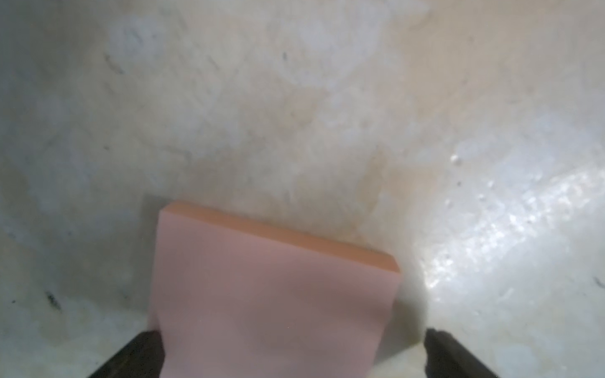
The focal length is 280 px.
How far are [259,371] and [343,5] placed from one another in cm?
10.9

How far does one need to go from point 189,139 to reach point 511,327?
124 mm

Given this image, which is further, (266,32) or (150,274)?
(150,274)

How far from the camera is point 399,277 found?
0.279ft

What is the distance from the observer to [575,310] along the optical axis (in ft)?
0.315

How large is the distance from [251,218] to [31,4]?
0.088 meters

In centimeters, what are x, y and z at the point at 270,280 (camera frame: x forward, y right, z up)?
(8.6, -1.0, -2.6)

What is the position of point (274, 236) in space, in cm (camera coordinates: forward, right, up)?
(8.6, -0.9, -1.4)

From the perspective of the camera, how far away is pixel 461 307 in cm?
9.8

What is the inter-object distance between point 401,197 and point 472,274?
0.117 feet

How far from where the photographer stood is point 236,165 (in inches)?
3.51

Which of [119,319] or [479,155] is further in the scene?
[119,319]

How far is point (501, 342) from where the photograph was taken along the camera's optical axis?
100 mm

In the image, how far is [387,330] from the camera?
0.333 feet

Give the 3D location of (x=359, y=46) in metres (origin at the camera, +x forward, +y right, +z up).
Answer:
(0.079, 0.016, 0.038)

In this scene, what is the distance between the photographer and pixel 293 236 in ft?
0.292

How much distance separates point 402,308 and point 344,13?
91mm

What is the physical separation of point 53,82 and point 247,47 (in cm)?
6.2

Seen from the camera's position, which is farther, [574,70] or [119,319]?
[119,319]

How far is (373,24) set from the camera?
77 millimetres

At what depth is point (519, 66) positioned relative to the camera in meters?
0.078
